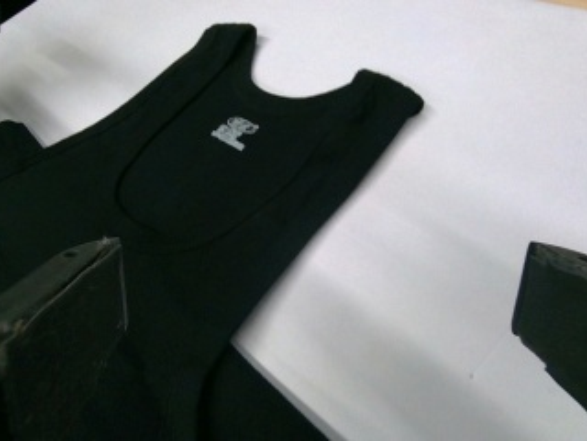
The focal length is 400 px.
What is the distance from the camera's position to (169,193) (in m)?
0.25

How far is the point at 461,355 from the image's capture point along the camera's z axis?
0.557 ft

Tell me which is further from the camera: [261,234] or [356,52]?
[356,52]

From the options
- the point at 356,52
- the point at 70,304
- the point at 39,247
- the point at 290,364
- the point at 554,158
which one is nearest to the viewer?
the point at 70,304

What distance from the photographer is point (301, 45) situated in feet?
1.01

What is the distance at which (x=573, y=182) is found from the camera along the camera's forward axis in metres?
0.20

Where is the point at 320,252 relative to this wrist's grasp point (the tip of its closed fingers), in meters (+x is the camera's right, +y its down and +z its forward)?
(0.009, 0.010, 0.097)

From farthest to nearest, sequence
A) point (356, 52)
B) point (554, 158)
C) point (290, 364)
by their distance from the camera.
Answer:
1. point (356, 52)
2. point (554, 158)
3. point (290, 364)

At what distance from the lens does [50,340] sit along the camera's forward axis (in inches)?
2.45

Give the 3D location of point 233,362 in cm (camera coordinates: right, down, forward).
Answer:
(-2.8, 6.5, 18.2)

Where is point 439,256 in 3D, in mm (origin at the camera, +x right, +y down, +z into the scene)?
(70, 17, 195)

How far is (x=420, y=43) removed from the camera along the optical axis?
0.922ft

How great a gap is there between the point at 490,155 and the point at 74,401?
0.22 m

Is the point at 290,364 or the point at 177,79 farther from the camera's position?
the point at 177,79

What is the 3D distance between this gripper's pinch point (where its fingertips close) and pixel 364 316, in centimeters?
8.8

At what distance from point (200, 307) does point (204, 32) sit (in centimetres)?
25.0

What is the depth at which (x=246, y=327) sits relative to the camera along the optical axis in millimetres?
197

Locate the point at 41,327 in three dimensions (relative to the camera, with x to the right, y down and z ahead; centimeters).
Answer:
(-3.9, 1.7, 6.0)

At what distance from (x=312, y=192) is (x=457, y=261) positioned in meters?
0.08

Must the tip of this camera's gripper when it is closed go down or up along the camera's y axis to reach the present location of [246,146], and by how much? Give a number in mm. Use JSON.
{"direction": "up", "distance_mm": 55}

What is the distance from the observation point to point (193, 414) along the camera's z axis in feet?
0.56

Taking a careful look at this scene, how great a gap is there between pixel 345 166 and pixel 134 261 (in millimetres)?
134

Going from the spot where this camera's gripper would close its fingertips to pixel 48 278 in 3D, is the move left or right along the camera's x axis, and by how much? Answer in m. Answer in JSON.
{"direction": "left", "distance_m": 0.049}

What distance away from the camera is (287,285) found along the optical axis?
20.4 cm

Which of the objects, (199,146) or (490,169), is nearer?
(490,169)

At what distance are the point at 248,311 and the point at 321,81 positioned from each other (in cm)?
17.0

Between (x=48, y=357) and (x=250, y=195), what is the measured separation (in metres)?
0.18
